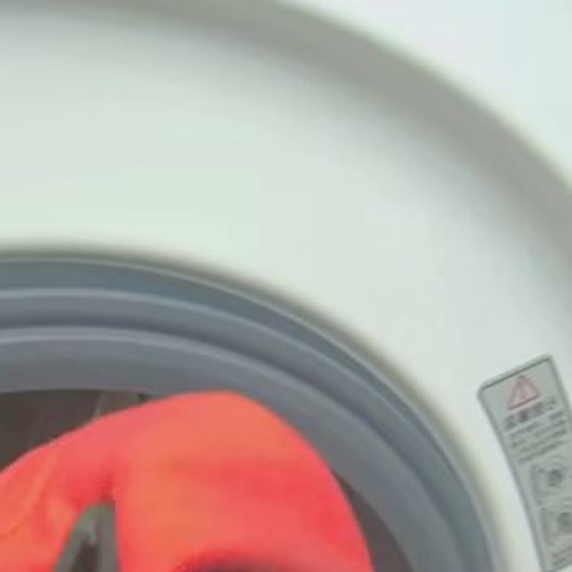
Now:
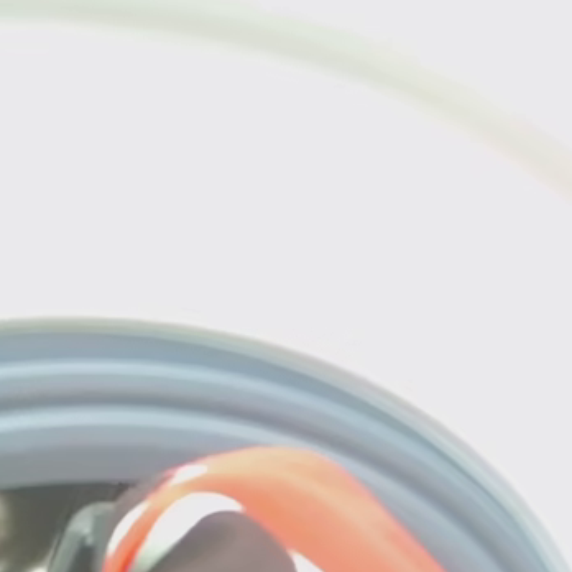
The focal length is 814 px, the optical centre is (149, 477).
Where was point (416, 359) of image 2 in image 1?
[321, 278]
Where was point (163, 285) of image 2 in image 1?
[99, 220]
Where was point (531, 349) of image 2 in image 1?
[422, 267]
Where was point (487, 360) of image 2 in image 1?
[383, 278]
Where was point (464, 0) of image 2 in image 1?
out of view
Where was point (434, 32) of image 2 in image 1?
out of view
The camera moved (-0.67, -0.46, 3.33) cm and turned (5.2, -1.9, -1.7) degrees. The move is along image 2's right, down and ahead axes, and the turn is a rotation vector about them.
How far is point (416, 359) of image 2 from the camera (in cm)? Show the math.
Same point in image 1: (321, 278)
Lens distortion: small
With the camera's turn undone = (321, 278) rotated by (-5.2, 1.9, 1.7) degrees = (351, 359)
Disparity in x = 351 − 416 = -65 px
Pixels from centre = 351 − 149 = 202 px
Depth = (focal length × move right − pixels from centre × move ahead) / disparity = (814 × (-0.67) − 202 × 3.33) / (-65) = (-545.38 − 672.66) / (-65) = -1218.04 / (-65) = 18.7 cm
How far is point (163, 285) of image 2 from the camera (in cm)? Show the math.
Same point in image 1: (99, 220)
Lens distortion: small
With the camera's turn undone = (99, 220) rotated by (-5.2, 1.9, 1.7) degrees = (133, 299)
Disparity in x = 133 − 163 = -30 px
Pixels from centre = 133 − 149 = -16 px
Depth = (focal length × move right − pixels from centre × move ahead) / disparity = (814 × (-0.67) − (-16) × 3.33) / (-30) = (-545.38 − (-53.28)) / (-30) = -492.1 / (-30) = 16.4 cm
